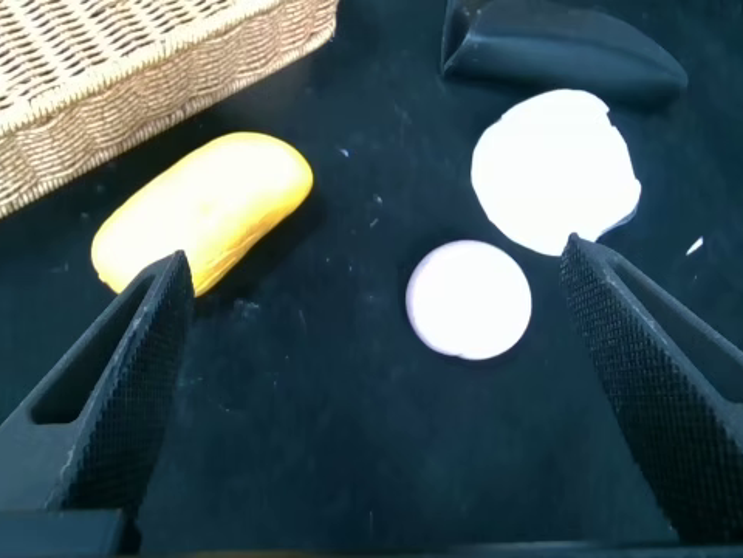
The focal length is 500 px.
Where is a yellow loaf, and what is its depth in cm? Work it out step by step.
Location: (212, 203)
Edge pixels: (161, 174), (239, 258)
Span in pixels = √((239 - 161)² + (258 - 174)²) = 115 px
Physical span ≈ 5.6 cm
Depth = focal length × physical span / span in pixels = 500 × 5.6 / 115 = 24.3 cm
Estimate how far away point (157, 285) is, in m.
0.106
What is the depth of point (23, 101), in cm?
22.9
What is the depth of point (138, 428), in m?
0.091
